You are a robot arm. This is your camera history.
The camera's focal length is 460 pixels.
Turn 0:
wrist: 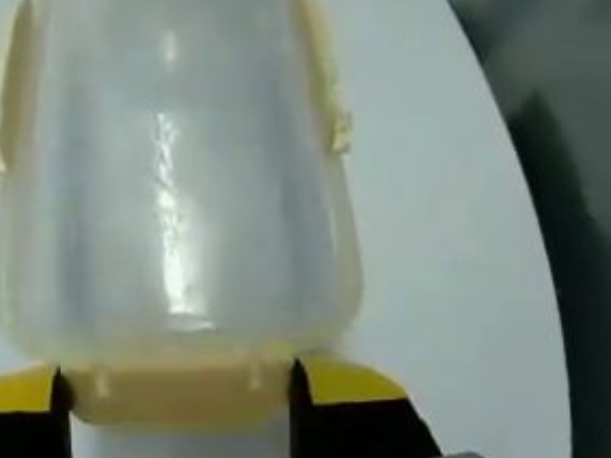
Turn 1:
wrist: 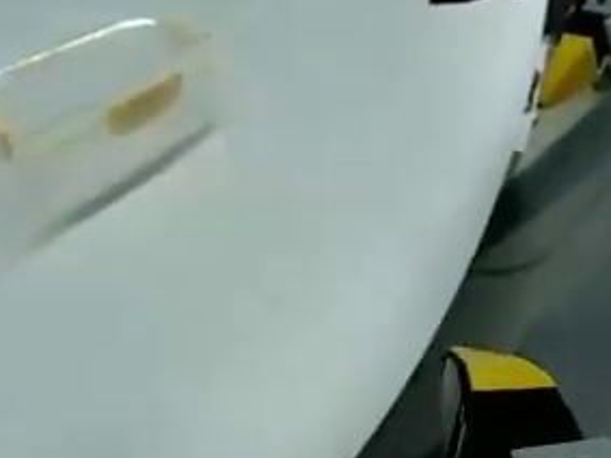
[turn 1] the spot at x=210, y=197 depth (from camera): 31.2 cm
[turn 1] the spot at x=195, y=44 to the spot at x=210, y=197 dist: 11.9 cm
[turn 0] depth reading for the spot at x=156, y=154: 17.9 cm
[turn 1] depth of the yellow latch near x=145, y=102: 26.9 cm
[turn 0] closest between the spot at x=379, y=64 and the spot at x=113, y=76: the spot at x=113, y=76
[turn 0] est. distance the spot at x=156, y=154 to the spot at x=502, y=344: 19.3 cm
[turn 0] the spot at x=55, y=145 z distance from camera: 17.1 cm
